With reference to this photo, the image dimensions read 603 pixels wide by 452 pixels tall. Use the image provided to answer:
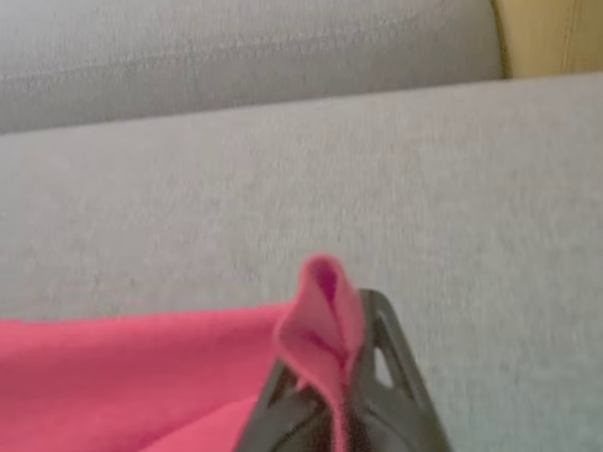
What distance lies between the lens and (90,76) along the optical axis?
49.0 cm

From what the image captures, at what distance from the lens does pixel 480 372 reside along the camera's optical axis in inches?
7.13

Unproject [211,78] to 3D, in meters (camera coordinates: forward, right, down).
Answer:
(0.472, -0.067, -0.111)

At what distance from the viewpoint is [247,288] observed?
0.22 metres

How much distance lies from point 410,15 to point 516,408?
0.35 m

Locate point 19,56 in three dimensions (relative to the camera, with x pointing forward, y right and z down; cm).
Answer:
(50.5, -22.5, -13.5)

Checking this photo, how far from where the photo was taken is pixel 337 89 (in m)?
0.46

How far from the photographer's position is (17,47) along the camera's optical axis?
509mm

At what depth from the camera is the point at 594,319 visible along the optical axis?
0.616 ft

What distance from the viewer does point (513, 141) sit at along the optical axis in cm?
26.5

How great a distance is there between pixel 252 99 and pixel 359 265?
0.28 m

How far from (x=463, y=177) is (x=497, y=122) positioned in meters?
0.05

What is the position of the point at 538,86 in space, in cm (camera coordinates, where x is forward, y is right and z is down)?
(30.5, 12.0, -7.0)

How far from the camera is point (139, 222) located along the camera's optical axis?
26.7 centimetres

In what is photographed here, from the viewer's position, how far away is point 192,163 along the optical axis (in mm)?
298
